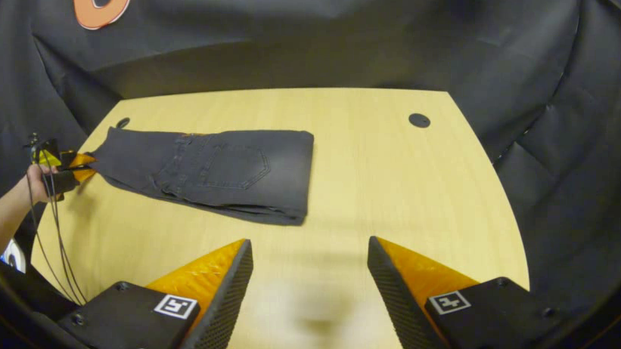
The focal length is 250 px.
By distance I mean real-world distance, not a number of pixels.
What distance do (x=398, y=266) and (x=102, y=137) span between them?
0.863 metres

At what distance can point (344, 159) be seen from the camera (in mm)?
466

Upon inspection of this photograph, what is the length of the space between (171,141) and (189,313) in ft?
1.724

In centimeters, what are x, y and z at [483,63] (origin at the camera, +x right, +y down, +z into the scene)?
(45.9, -30.9, 45.0)

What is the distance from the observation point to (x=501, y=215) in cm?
34.0

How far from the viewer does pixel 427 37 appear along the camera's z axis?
43.6cm

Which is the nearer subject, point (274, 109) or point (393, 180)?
point (393, 180)

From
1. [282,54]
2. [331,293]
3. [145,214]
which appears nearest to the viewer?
[331,293]

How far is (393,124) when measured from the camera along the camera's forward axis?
51.7 cm

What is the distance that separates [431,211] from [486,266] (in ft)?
0.506

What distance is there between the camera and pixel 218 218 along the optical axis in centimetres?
40.0

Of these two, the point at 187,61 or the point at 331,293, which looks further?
the point at 187,61

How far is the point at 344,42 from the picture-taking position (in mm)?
483

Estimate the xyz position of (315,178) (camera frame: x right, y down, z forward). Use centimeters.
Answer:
(0.8, 0.9, 44.4)

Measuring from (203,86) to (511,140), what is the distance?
103.3 centimetres

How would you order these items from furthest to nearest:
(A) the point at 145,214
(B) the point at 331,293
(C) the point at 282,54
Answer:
1. (C) the point at 282,54
2. (A) the point at 145,214
3. (B) the point at 331,293

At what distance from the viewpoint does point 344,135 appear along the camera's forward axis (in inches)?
20.01

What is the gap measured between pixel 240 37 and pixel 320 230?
517mm

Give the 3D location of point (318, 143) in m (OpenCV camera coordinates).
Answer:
(0.016, -0.072, 0.501)

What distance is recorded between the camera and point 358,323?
0.275m

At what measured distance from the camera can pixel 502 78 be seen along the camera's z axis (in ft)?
1.513

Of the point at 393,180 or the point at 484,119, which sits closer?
the point at 393,180

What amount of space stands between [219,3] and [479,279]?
2.646ft
